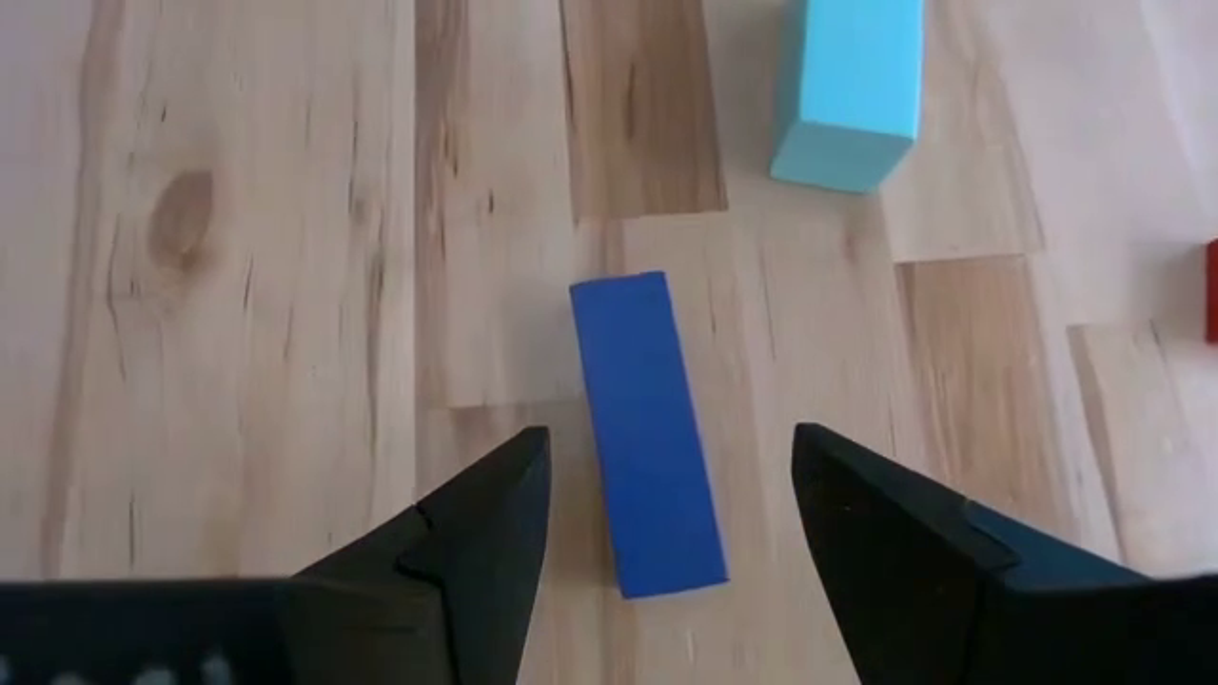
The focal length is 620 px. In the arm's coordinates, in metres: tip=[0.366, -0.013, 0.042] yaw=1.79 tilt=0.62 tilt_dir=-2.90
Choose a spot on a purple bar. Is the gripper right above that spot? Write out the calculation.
Purple bar: pixel (648, 436)
Spot straight below the gripper: (667, 465)
Offset right in the picture ≈ -0.005 m
Offset up in the picture ≈ 0.007 m
Picture right, in the arm's axes = (cos(yaw), sin(yaw)) = (cos(1.79), sin(1.79)) = (-0.217, 0.976)
Picture up, in the arm's axes = (-sin(yaw), cos(yaw)) = (-0.976, -0.217)
Move = offset right × picture right + offset up × picture up = -0.005 × (-0.217, 0.976) + 0.007 × (-0.976, -0.217) = (-0.006, -0.006) m
New position = tip + move = (0.366, -0.013) + (-0.006, -0.006) = (0.360, -0.019) m
Distance to move = √((-0.006)² + (-0.006)²) = 0.008 m
Lined up (within 0.02 m)? 0.008 < 0.02, so yes
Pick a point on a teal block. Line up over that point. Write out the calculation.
Teal block: pixel (851, 86)
Spot straight below the gripper: (667, 465)
Offset right in the picture ≈ 0.045 m
Offset up in the picture ≈ 0.089 m
Picture right, in the arm's axes = (cos(yaw), sin(yaw)) = (cos(1.79), sin(1.79)) = (-0.217, 0.976)
Picture up, in the arm's axes = (-sin(yaw), cos(yaw)) = (-0.976, -0.217)
Move = offset right × picture right + offset up × picture up = 0.045 × (-0.217, 0.976) + 0.089 × (-0.976, -0.217) = (-0.097, 0.025) m
New position = tip + move = (0.366, -0.013) + (-0.097, 0.025) = (0.269, 0.012) m
Distance to move = √((-0.097)² + 0.025²) = 0.100 m
Already lined up (within 0.02 m)? 0.100 ≥ 0.02, so no
